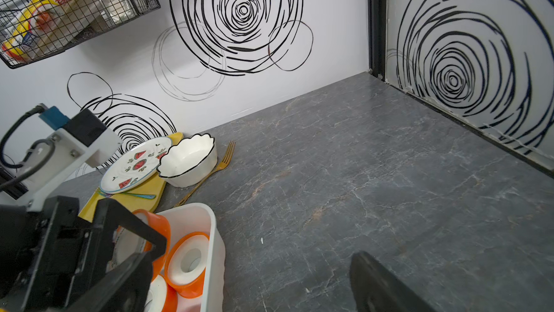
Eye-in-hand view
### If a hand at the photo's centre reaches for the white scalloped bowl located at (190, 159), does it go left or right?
Left.

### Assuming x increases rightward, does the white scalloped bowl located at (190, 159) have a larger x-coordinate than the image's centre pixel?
No.

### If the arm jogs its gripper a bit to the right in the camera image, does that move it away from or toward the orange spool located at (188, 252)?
Away from.

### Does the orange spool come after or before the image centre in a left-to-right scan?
Before.

